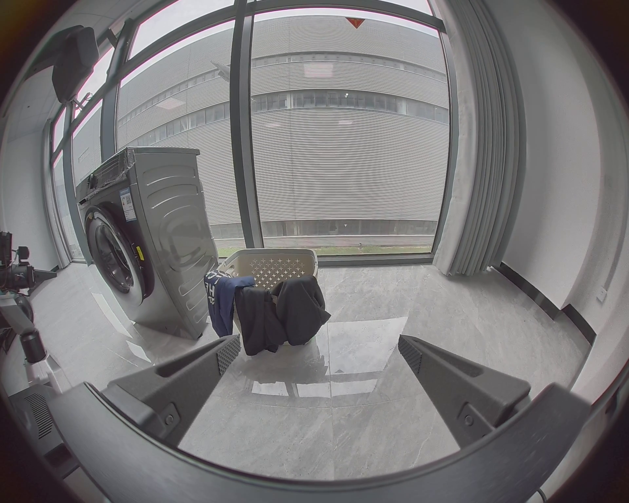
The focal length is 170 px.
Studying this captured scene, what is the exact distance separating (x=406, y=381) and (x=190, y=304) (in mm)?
949

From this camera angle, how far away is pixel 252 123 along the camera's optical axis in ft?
3.047

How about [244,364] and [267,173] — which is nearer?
[244,364]

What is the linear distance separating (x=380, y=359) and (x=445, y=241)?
94.4 centimetres

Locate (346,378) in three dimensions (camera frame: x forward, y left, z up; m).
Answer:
(0.547, -0.118, -0.474)

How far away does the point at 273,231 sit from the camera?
1263mm

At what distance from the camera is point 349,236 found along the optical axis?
50.52 inches

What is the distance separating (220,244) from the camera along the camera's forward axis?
1.289 metres

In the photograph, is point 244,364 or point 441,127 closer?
point 244,364

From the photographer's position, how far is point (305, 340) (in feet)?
1.793

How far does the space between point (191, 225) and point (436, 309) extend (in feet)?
4.378

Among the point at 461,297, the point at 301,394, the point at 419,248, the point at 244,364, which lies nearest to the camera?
the point at 301,394

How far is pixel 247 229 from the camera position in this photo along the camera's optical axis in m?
1.084

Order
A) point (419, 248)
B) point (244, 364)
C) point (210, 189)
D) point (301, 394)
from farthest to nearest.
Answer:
point (419, 248), point (210, 189), point (244, 364), point (301, 394)

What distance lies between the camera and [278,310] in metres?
0.524

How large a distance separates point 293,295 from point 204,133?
1.247 metres

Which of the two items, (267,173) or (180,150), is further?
(267,173)

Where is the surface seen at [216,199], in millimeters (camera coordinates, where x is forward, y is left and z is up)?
(1124, 721, 387)

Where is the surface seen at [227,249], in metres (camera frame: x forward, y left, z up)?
(1.306, 0.709, 0.021)

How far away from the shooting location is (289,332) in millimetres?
537

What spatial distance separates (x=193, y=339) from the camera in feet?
2.139

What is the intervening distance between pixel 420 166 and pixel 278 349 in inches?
56.43

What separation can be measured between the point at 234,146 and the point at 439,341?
149.6 cm
